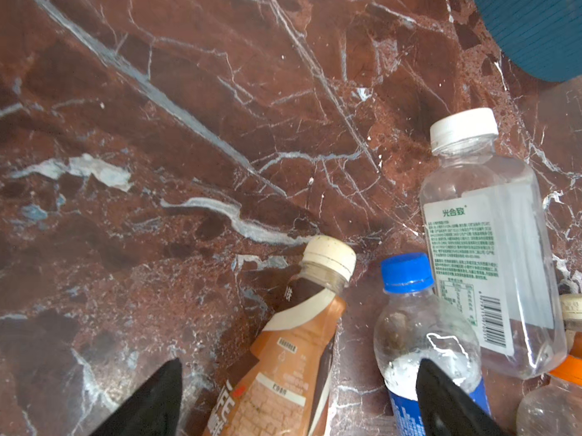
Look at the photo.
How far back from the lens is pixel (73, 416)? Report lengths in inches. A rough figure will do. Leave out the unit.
6
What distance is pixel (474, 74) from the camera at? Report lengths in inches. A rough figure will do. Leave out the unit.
10
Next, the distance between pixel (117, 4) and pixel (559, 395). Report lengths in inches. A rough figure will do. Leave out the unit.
16
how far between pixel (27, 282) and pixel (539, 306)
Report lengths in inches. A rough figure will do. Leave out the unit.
11
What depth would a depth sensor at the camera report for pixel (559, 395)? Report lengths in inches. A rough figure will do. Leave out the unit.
8
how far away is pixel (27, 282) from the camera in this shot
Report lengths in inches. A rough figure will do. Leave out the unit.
6
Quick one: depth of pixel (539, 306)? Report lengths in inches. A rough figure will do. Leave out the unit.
6
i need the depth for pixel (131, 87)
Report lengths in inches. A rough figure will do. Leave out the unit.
7
